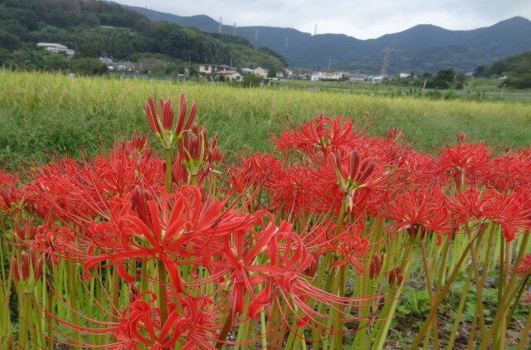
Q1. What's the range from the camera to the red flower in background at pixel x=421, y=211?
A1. 107.2 cm.

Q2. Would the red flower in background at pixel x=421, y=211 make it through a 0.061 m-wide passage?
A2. No.

